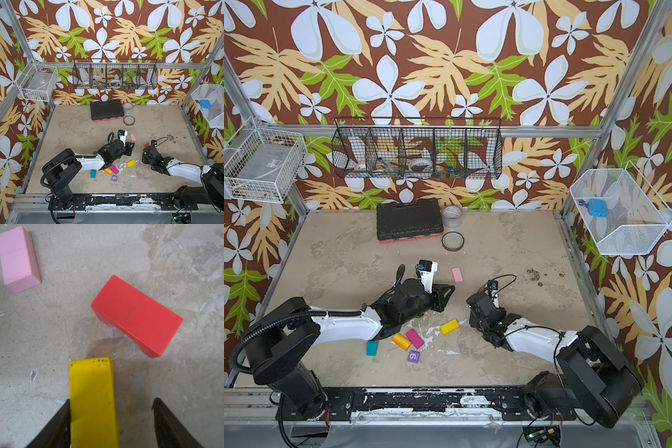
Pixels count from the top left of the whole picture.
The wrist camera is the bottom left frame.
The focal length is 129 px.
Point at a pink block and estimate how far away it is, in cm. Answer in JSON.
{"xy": [17, 259], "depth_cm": 12.8}
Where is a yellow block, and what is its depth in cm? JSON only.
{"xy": [93, 397], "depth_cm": 8.2}
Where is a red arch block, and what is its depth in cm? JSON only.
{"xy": [136, 314], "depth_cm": 9.0}
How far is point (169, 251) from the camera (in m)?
0.132
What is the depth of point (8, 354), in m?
0.125
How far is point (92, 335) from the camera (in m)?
0.121
